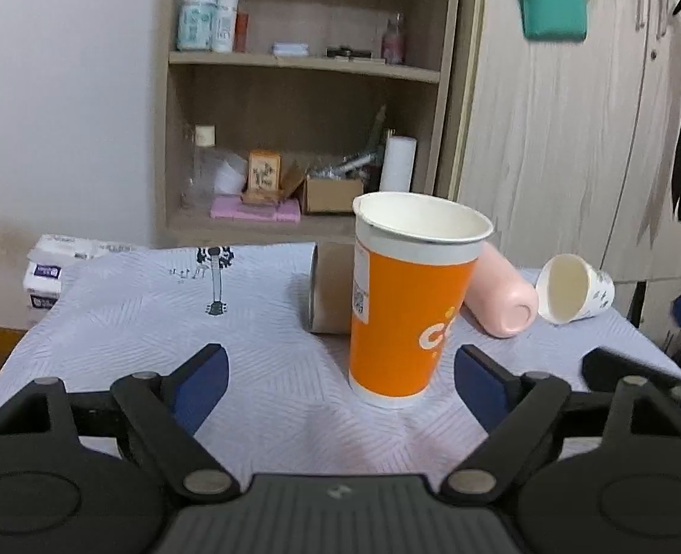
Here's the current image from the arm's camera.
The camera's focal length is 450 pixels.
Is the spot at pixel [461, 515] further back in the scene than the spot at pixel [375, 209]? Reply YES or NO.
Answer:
NO.
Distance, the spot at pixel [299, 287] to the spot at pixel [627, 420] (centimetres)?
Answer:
38.5 cm.
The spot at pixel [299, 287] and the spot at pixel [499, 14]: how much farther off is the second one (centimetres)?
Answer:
17.1 cm.
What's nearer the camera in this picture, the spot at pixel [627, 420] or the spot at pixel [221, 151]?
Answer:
The spot at pixel [627, 420].
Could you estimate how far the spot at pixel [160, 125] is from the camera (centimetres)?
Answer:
68.7 cm.
